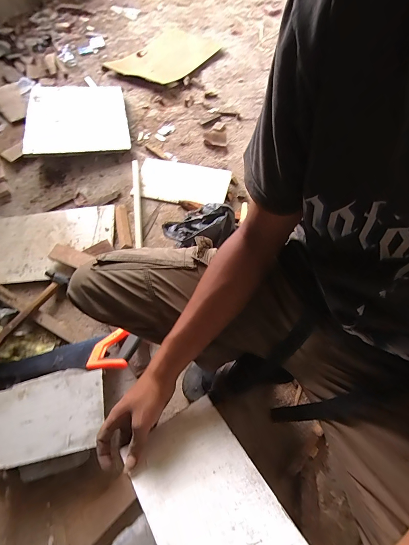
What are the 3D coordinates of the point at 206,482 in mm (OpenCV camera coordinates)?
(3, 282, 375)

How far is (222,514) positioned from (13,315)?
707 millimetres

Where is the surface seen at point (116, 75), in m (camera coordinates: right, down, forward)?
(-0.444, -0.997, 1.414)

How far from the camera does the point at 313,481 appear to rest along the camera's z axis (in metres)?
0.593

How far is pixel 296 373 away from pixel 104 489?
1.597 ft

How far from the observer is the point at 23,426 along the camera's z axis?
0.591 m

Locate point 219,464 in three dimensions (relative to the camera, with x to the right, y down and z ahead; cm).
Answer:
(2.2, 26.8, 39.0)

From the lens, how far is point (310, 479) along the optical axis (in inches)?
23.50

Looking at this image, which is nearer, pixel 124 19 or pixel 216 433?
pixel 216 433

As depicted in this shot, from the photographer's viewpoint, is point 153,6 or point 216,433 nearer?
point 216,433

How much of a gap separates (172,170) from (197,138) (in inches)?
9.26

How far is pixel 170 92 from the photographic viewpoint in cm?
134.7

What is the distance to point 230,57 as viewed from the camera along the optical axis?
4.950 ft

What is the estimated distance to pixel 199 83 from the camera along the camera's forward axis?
138.7 cm

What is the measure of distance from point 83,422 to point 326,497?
0.538 m

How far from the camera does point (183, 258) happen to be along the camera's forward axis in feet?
1.585

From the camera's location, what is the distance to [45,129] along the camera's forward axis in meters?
1.075

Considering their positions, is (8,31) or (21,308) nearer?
(21,308)

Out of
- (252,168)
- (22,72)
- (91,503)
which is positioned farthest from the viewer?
(22,72)

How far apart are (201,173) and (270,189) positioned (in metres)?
0.825

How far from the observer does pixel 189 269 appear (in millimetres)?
473

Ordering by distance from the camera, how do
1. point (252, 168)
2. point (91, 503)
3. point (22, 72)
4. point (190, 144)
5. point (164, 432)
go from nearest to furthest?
point (252, 168) < point (164, 432) < point (91, 503) < point (190, 144) < point (22, 72)

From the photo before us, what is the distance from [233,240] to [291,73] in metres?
0.220
